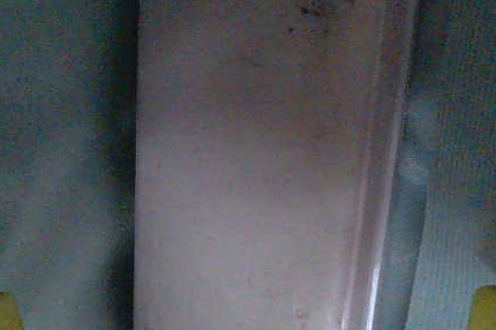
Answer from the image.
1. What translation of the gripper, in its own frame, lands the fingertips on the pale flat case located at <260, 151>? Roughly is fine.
Right 0 centimetres, up 3 centimetres and forward 1 centimetre
